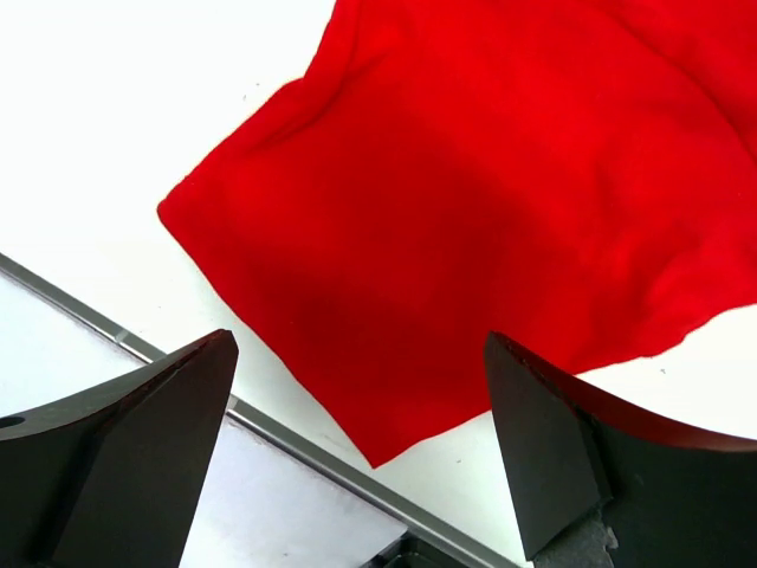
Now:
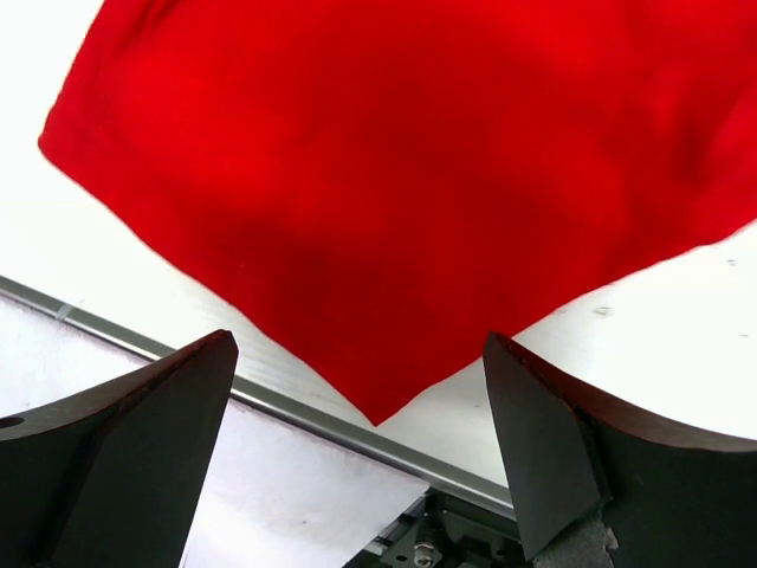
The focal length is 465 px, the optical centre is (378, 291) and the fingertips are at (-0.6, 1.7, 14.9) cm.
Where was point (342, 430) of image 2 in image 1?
[340, 470]
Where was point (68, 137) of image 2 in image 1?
[182, 207]
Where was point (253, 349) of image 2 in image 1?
[284, 393]
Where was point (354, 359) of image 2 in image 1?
[365, 409]
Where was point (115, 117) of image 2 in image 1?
[223, 198]
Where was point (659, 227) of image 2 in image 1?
[612, 339]
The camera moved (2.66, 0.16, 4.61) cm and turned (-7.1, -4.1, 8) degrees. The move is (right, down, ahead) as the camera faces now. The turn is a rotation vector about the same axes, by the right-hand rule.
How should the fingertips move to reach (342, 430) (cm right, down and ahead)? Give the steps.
Same point in image 1: (340, 470)
Lens distortion: small
Corrected for the turn = (340, 470) rotated by (7.1, 4.1, -8) degrees = (394, 408)
Shift in x = 394 − 342 = 52 px
Pixels from centre = 394 − 378 = 16 px
Depth = (focal length × move right − pixels from centre × move ahead) / shift = (465 × 2.66 − 16 × 4.61) / 52 = (1236.9 − 73.76) / 52 = 1163.14 / 52 = 22.4 cm
Right of the camera = (x − centre x) × depth / focal length = (342 − 378) × 22.4 / 465 = -1.7 cm
Down from the camera = (y − centre y) × depth / focal length = (430 − 291) × 22.4 / 465 = 6.7 cm
From the fingertips = (right, down, depth) − fingertips = (-1.7, 6.7, 22.4) − (-0.6, 1.7, 14.9) = (-1.1, 5.0, 7.5) cm
Would the fingertips close on that exact spot? no
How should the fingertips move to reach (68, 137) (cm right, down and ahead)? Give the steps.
Same point in image 1: (182, 207)
Lens distortion: small
Corrected for the turn = (182, 207) rotated by (7.1, 4.1, -8) degrees = (202, 175)
Shift in x = 202 − 68 = 134 px
Pixels from centre = 202 − 378 = -176 px
Depth = (focal length × move right − pixels from centre × move ahead) / shift = (465 × 2.66 − (-176) × 4.61) / 134 = (1236.9 − (-811.36)) / 134 = 2048.26 / 134 = 15.3 cm
Right of the camera ≈ -10.4 cm
Down from the camera ≈ -5.1 cm
From the fingertips = (right, down, depth) − fingertips = (-10.4, -5.1, 15.3) − (-0.6, 1.7, 14.9) = (-9.8, -6.8, 0.4) cm
Would the fingertips close on that exact spot? no
